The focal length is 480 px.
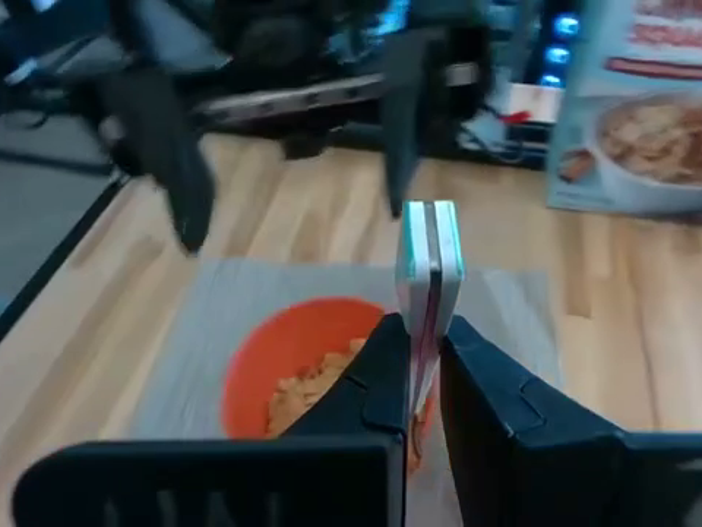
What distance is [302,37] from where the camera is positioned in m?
0.20

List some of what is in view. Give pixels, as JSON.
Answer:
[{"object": "spoon", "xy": [430, 271]}]

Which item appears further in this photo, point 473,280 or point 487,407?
point 473,280

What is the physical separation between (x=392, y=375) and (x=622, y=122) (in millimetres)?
460

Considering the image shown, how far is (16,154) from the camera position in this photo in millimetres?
2038

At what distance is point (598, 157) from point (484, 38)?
33.1cm

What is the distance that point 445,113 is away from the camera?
0.683 ft

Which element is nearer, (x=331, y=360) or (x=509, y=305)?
(x=331, y=360)

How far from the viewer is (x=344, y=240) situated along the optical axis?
1.683 ft

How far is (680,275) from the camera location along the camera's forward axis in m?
0.45

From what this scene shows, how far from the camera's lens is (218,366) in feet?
1.41

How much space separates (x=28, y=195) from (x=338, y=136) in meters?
1.75

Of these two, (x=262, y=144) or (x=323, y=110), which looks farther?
(x=262, y=144)

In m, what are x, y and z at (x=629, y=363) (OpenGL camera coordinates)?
(0.247, -0.089, -0.397)

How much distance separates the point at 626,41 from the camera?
379mm

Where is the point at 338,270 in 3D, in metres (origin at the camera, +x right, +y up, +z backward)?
(-0.011, -0.007, -0.489)

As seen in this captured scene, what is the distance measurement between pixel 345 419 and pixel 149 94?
17.2 cm

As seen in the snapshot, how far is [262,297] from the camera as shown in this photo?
1.557 feet
